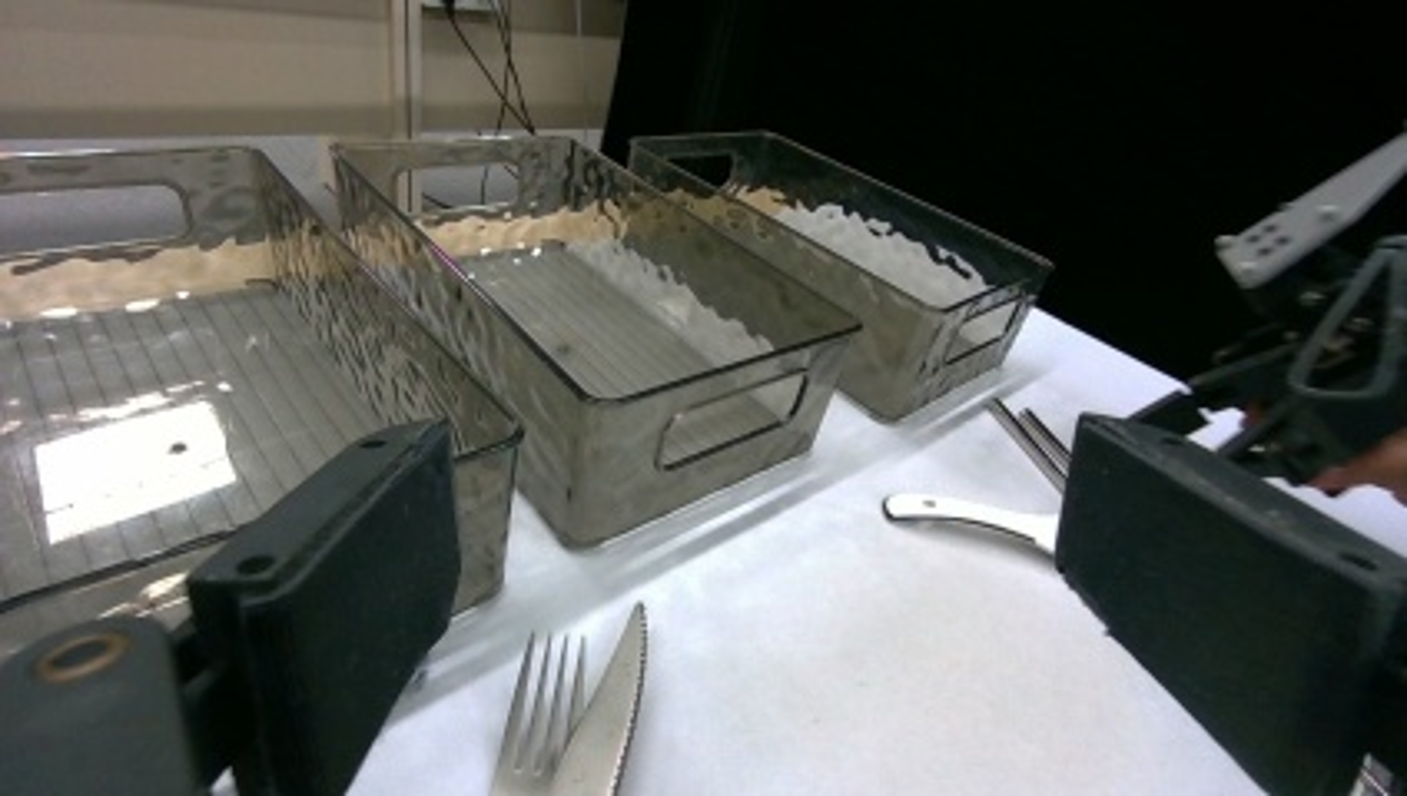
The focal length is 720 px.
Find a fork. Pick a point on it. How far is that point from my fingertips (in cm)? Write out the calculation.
Where the fingertips would meet: pixel (764, 446), depth ≈ 11.4 cm
Fork: pixel (539, 728), depth ≈ 22.7 cm
Forward = object depth - fingertip depth = 22.7 - 11.4 = 11.3 cm
Right of the fingertips ≈ -6.1 cm
Down from the fingertips ≈ 9.7 cm
Straight-line distance = √(forward² + right² + down²) = √(11.3² + (-6.1)² + 9.7²) = 16.1 cm
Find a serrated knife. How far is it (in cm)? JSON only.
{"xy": [598, 751], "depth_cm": 21.5}
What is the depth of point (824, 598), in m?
0.295
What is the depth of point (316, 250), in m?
0.327
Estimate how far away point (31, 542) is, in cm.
24.0
